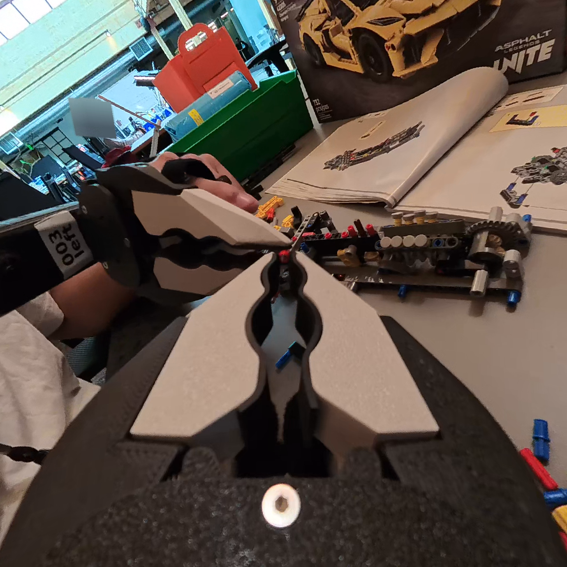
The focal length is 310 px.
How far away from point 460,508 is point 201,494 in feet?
0.14

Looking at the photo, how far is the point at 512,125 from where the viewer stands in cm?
29.0

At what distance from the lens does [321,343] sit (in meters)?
0.09

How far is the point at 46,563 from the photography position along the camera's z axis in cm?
4.3

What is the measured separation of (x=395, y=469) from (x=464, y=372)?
135 millimetres

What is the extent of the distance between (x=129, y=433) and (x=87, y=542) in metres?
0.02

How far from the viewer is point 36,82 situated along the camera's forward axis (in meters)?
5.03

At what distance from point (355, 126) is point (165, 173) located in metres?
0.40

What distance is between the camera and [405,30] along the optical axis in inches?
15.56

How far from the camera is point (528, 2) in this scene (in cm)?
30.2

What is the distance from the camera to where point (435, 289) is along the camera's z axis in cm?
21.4

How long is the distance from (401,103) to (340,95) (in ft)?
0.38

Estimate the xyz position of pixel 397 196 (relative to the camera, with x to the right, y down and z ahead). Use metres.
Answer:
(0.108, -0.082, 0.296)

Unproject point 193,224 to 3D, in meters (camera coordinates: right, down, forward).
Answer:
(-0.048, -0.032, 0.170)

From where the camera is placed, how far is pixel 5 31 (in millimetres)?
4621

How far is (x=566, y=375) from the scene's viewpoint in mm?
144

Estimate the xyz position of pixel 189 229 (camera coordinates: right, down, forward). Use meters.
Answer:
(-0.051, -0.030, 0.173)
